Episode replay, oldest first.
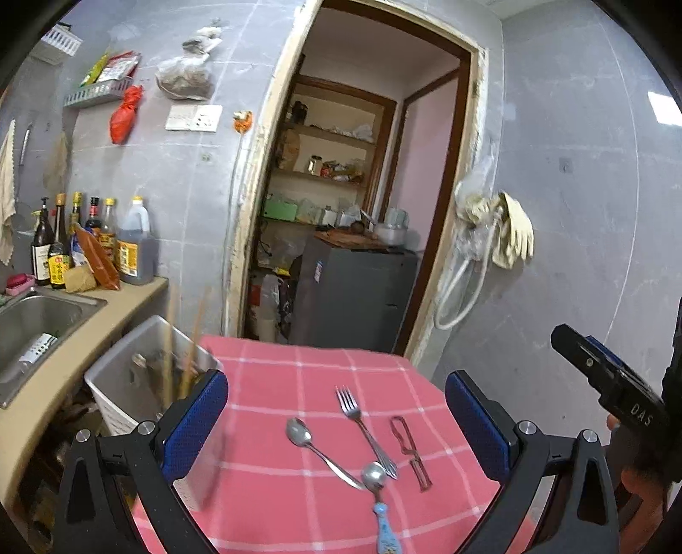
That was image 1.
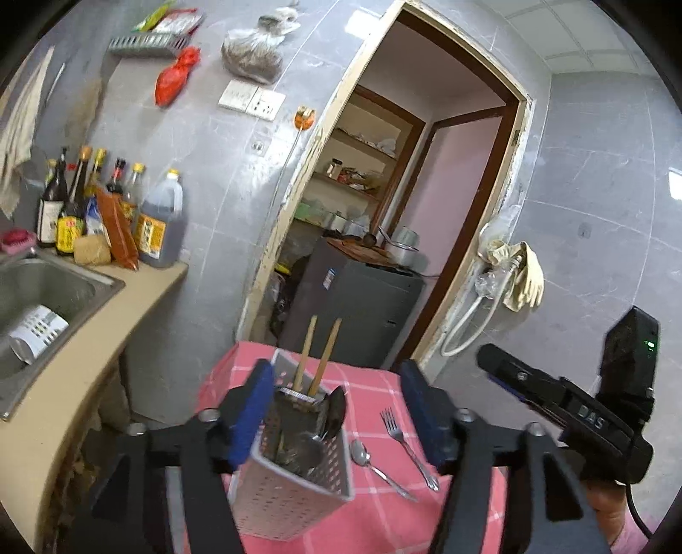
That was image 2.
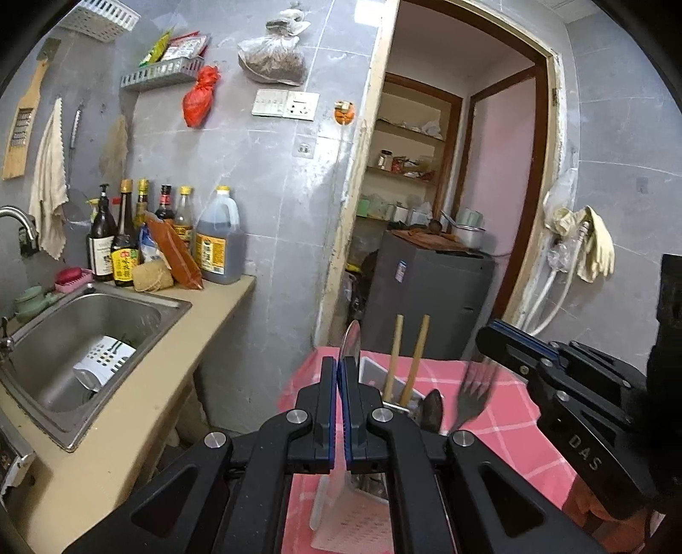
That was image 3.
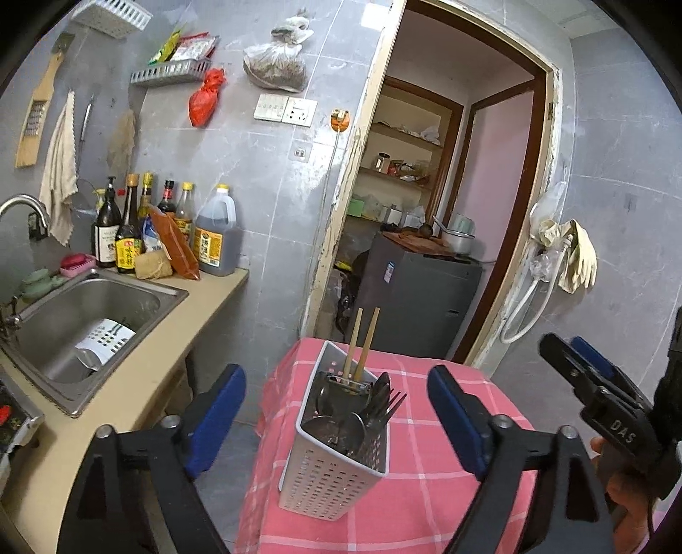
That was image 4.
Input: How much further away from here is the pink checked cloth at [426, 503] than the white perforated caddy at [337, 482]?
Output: 7.7 cm.
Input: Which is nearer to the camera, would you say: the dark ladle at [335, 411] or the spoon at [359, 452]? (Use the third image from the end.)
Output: The dark ladle.
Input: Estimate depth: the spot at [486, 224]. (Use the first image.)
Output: 73.6 cm.
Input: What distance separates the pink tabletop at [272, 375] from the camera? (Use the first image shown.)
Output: 42.0 cm.
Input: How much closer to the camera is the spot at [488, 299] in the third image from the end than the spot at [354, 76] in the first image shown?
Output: 68.7 cm.
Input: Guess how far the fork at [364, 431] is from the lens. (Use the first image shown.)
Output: 35.6 cm.
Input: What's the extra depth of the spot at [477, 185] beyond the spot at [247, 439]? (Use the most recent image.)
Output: 43.5 cm.
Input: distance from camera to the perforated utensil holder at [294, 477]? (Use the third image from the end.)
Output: 12.3 cm.
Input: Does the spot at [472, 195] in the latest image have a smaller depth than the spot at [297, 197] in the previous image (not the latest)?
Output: No.
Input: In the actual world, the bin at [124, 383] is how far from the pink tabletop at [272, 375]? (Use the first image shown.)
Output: 27.9 cm.
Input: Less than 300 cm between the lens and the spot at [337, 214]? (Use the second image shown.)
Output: Yes.
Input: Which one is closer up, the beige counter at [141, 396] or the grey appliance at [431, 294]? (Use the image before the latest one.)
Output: The beige counter.
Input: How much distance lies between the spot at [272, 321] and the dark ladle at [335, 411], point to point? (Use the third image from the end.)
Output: 166.1 cm.
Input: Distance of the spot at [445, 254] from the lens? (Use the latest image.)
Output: 122.5 cm.
